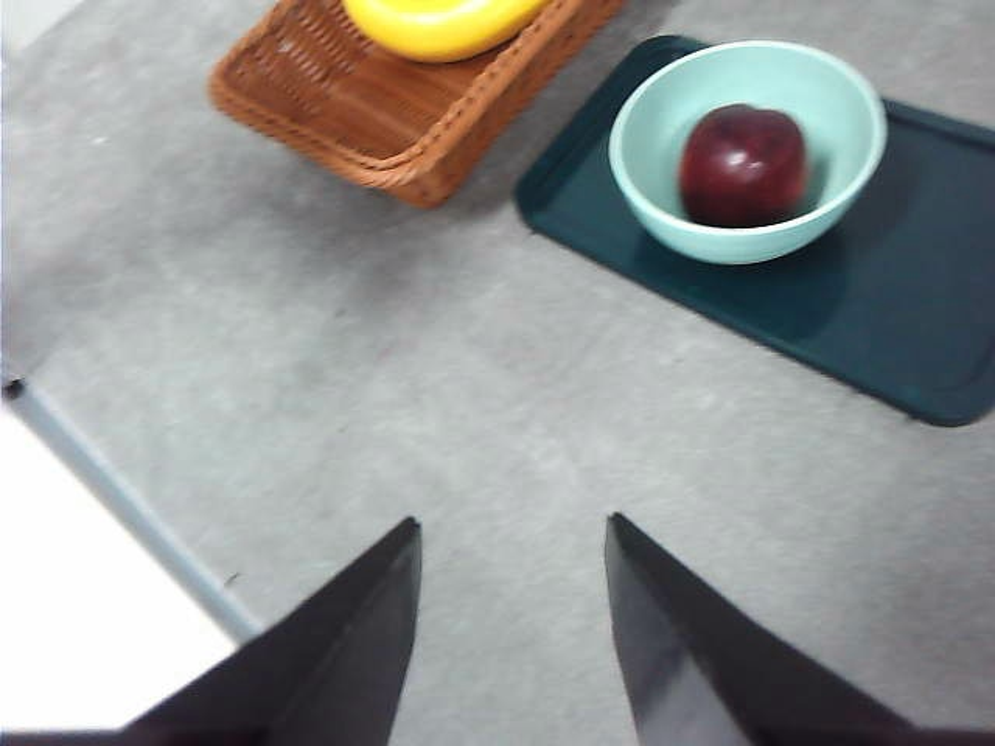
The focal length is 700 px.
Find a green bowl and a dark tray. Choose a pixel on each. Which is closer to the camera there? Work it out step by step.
Green bowl: at (656, 143), depth ~ 37.0 cm
Dark tray: at (871, 327), depth ~ 33.0 cm
Comparison: 33.0 < 37.0
Closer: dark tray
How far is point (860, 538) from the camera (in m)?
0.29
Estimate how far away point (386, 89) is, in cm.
48.2
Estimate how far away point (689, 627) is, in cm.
8.4
